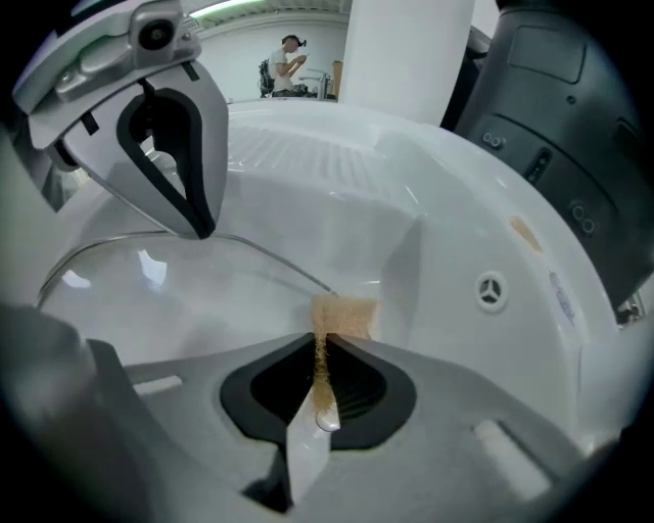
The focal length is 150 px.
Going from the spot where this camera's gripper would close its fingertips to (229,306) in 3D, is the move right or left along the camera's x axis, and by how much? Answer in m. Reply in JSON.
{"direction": "left", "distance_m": 0.098}

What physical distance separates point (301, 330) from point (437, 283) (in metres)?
0.146

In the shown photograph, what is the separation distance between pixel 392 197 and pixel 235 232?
0.180 m

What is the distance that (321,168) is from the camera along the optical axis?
16.1 cm

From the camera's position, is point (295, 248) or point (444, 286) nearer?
point (444, 286)

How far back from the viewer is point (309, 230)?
6.29 inches

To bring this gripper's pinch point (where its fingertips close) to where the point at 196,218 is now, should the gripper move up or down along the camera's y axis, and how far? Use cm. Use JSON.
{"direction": "up", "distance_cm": 7.6}

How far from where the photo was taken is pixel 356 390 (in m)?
0.068

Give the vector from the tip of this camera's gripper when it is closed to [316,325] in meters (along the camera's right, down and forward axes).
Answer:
(0.001, -0.002, 0.005)

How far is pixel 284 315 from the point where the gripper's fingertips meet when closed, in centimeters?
7.2

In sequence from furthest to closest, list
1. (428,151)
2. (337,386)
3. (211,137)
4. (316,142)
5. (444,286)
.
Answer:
(316,142), (428,151), (444,286), (337,386), (211,137)

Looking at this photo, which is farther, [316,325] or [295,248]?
[295,248]

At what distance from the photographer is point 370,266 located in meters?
0.184

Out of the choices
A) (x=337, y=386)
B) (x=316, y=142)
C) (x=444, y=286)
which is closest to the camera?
(x=337, y=386)

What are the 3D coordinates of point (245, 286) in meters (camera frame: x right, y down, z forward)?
(-0.090, 0.032, 0.163)

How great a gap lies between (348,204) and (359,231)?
30 mm

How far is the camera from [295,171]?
0.150 m

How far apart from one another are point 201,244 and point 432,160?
28.3cm

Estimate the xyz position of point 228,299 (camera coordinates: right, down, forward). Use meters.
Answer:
(-0.107, 0.046, 0.152)

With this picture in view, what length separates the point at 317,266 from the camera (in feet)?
0.598

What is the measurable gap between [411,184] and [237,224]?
0.686 ft

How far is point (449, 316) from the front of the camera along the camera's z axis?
0.332 feet

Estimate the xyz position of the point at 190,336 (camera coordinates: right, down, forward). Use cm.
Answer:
(-14.3, 8.4, 12.3)

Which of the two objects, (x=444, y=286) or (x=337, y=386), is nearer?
(x=337, y=386)

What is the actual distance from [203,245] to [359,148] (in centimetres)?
26.5

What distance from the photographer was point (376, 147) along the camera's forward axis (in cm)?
22.2

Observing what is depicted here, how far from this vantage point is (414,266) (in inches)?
5.92
